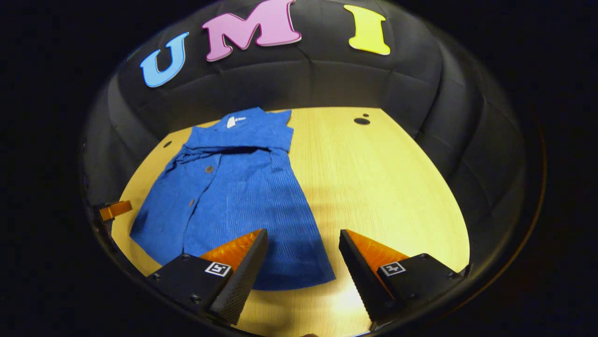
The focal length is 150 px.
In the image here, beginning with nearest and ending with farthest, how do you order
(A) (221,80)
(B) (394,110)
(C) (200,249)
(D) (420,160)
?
(C) (200,249) < (D) (420,160) < (A) (221,80) < (B) (394,110)

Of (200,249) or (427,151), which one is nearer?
(200,249)

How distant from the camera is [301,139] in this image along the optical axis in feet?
1.278

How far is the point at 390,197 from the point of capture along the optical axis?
24.4 cm

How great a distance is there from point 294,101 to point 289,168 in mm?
385

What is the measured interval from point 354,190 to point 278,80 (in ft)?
1.590

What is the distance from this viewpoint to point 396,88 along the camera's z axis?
0.422m

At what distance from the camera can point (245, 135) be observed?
40.8 centimetres

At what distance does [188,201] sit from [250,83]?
0.485 meters

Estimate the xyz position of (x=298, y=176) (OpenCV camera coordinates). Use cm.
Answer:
(-0.3, 0.9, 29.7)

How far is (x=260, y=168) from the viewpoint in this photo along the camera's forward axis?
0.306 meters

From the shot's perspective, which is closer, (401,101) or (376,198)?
(376,198)

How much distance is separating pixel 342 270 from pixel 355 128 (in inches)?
16.59

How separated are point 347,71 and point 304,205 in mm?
524

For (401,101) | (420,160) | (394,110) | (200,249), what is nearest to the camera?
(200,249)

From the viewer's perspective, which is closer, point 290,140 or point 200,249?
point 200,249

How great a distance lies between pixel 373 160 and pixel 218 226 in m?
0.351

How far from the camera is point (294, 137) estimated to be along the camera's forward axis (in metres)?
0.399

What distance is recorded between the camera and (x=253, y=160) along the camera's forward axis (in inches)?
12.90

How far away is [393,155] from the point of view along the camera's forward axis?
0.326 m

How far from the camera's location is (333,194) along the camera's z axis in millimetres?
262

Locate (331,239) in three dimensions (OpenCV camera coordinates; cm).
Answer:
(4.8, 11.5, 20.2)

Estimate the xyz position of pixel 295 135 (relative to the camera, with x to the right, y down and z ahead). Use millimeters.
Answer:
(-15, -118, 409)
